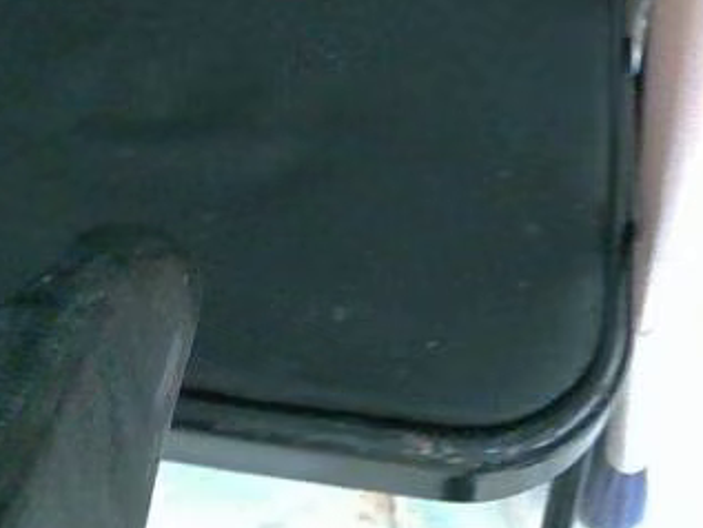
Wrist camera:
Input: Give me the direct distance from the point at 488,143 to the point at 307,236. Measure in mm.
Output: 91 millimetres
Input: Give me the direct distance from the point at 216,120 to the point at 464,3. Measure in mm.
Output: 138 millimetres
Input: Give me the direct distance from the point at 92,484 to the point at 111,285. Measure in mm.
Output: 19 millimetres
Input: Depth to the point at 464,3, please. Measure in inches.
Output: 17.2 inches
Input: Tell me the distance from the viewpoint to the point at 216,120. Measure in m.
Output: 0.402 metres
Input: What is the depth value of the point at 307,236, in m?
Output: 0.368 metres
